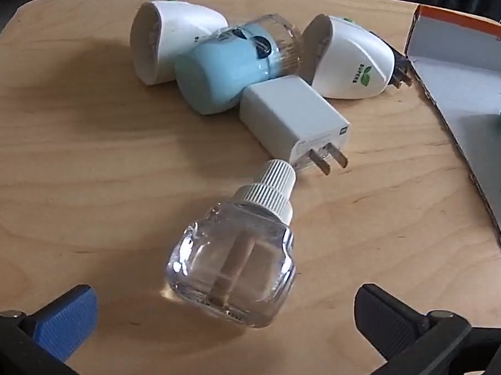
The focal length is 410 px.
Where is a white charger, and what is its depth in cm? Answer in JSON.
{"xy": [293, 119], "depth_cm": 20.2}
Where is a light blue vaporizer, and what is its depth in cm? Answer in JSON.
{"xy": [224, 72], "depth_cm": 21.0}
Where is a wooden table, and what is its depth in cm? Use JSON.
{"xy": [36, 177], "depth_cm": 20.2}
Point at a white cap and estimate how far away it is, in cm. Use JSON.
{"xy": [266, 193], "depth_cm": 16.8}
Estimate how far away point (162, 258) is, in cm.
17.7
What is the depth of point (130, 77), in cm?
26.3
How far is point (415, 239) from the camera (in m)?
0.190
